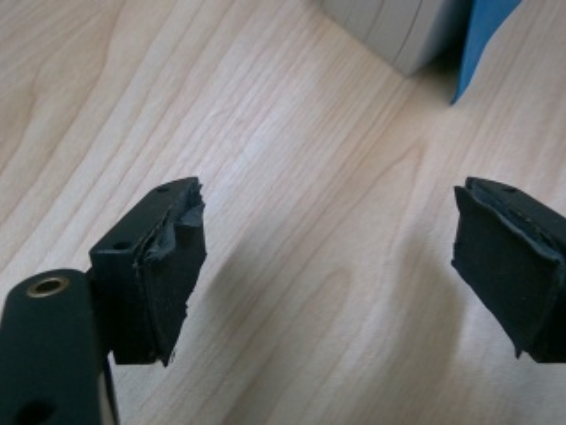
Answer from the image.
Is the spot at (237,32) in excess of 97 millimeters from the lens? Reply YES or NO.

YES.

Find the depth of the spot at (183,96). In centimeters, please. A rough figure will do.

Roughly 14 centimeters.

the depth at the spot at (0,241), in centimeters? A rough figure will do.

Roughly 12 centimeters.

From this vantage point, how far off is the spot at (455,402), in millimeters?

Roughly 95 millimeters.

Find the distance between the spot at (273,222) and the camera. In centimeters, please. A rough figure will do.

Roughly 12 centimeters.

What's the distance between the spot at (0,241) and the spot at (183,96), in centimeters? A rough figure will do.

Roughly 7 centimeters.

